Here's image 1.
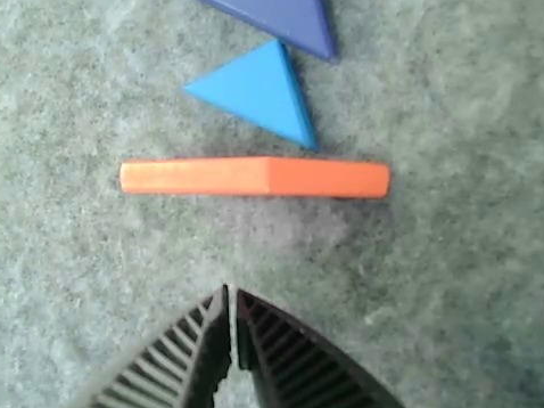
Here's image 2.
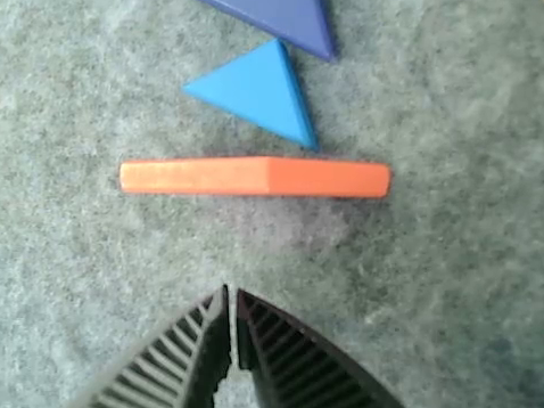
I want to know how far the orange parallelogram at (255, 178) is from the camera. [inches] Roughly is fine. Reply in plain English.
Somewhere near 5 inches.
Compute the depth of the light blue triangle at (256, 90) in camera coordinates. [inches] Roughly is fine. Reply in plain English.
Depth: 7 inches.
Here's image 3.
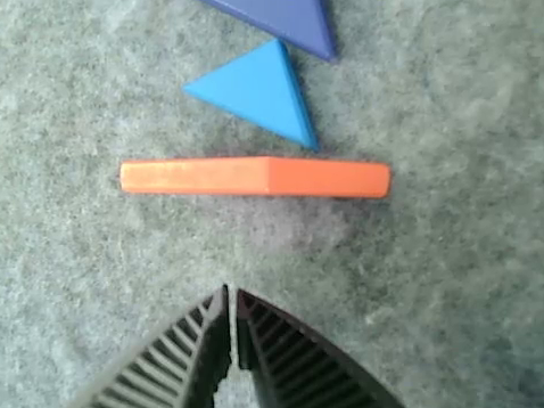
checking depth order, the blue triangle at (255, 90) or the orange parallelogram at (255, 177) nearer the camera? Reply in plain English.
The orange parallelogram is the nearer one.
